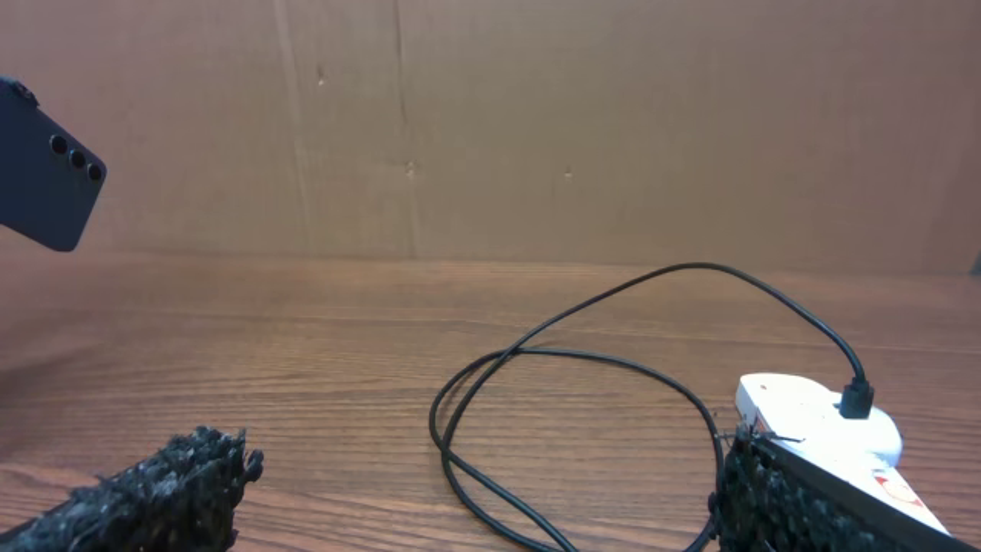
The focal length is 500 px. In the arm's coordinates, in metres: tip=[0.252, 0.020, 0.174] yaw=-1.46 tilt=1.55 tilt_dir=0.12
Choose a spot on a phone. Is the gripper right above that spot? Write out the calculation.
Phone: pixel (52, 170)
Spot straight below the gripper: below the picture
Error right in the picture ≈ -0.292 m
Error up in the picture ≈ 0.252 m
Picture right, in the arm's axes = (cos(yaw), sin(yaw)) = (cos(-1.46), sin(-1.46)) = (0.111, -0.994)
Picture up, in the arm's axes = (-sin(yaw), cos(yaw)) = (0.994, 0.111)
Move = error right × picture right + error up × picture up = -0.292 × (0.111, -0.994) + 0.252 × (0.994, 0.111) = (0.218, 0.318) m
Goal = tip + move = (0.252, 0.020) + (0.218, 0.318) = (0.470, 0.338) m
Distance to move = √(0.218² + 0.318²) = 0.386 m
Lined up (within 0.02 m)? 0.386 ≥ 0.02, so no
